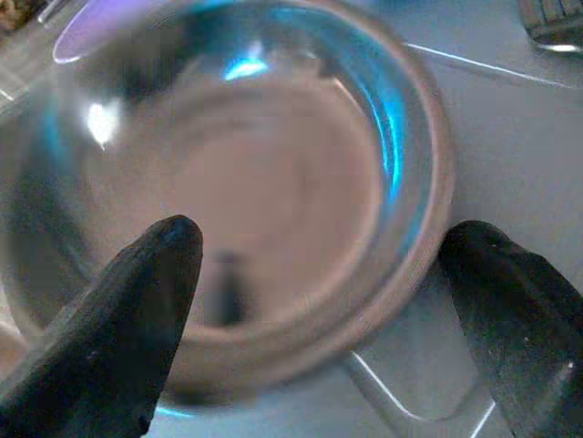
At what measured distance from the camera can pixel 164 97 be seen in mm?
167

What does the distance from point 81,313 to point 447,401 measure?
0.082 meters

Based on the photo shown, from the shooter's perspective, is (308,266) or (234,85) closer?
(308,266)

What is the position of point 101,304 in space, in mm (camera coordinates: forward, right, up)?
(61, -31, -15)

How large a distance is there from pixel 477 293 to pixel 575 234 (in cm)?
4.2

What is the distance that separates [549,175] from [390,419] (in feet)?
0.265

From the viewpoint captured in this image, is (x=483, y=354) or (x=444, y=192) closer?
(x=483, y=354)

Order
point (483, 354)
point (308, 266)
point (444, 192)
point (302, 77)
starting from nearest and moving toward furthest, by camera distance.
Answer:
point (483, 354)
point (444, 192)
point (308, 266)
point (302, 77)

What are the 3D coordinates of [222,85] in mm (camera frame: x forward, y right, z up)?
(164, -30, 57)

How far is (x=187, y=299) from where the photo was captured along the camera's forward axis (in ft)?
0.298

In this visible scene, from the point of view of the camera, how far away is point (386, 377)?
9.4cm

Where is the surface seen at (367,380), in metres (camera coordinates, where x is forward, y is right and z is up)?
(0.095, 0.020, -0.043)

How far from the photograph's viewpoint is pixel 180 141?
0.522ft

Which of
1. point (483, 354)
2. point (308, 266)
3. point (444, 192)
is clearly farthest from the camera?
point (308, 266)

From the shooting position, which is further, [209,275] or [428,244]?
[209,275]

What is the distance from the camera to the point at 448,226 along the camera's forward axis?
9.4cm

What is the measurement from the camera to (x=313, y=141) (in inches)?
5.65

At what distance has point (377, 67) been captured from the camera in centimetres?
12.3

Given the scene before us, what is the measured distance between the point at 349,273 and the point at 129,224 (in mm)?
88

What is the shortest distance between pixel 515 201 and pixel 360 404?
0.230 ft

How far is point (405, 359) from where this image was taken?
0.094 meters

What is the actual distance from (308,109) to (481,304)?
0.101 meters

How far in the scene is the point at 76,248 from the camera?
0.463ft
